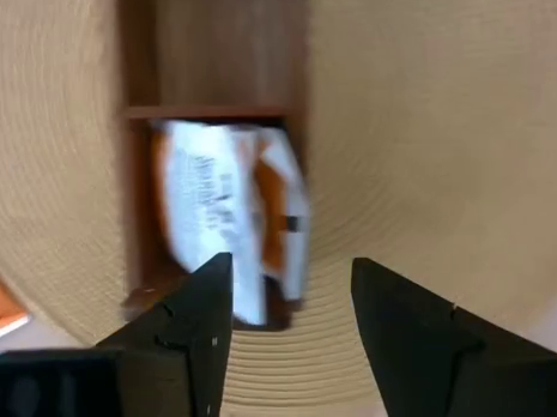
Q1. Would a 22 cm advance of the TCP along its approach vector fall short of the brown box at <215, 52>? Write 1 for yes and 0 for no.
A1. 0

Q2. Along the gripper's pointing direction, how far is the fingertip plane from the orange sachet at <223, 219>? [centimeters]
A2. about 2.4 cm

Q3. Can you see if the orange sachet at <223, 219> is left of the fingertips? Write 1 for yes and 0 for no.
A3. 1

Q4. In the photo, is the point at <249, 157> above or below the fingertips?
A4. above

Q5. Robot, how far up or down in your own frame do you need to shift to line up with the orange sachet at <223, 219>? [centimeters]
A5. up 0.6 cm

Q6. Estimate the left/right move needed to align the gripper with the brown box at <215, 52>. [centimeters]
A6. left 3.3 cm

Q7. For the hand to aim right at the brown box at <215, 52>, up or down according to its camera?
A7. up

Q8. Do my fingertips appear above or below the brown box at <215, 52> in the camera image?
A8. below

